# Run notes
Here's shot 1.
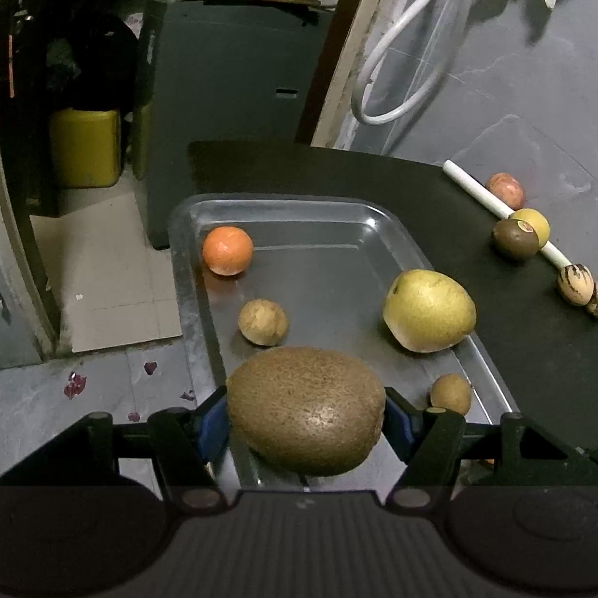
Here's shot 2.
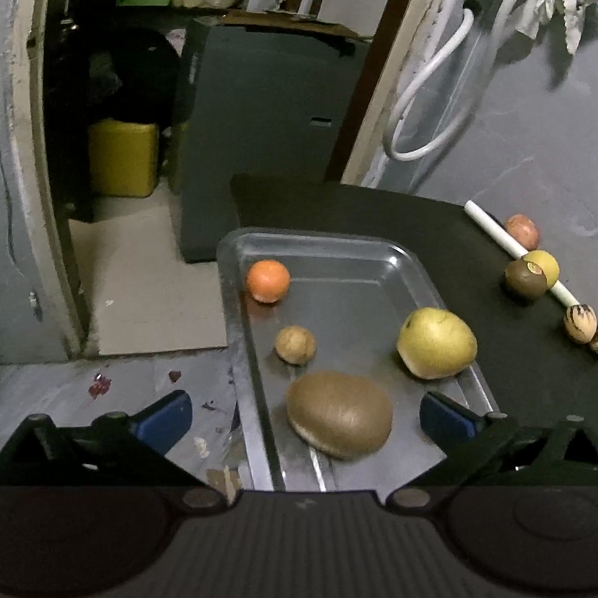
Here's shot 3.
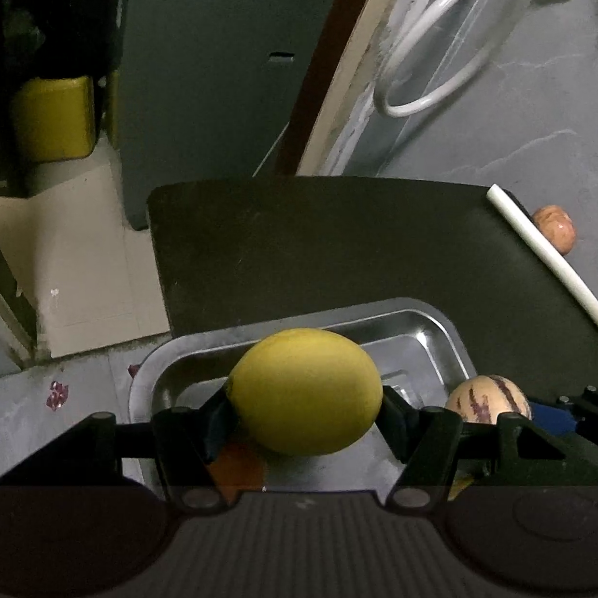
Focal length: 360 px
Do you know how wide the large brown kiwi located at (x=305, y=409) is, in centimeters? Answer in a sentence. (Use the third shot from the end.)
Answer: A grasp on the large brown kiwi located at (x=305, y=409) requires a jaw opening of about 6.0 cm.
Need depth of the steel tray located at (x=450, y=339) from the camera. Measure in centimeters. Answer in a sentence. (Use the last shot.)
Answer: The range from the camera to the steel tray located at (x=450, y=339) is 22.7 cm.
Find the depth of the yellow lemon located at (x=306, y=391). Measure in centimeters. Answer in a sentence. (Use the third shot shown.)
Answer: The estimated depth of the yellow lemon located at (x=306, y=391) from the camera is 12.5 cm.
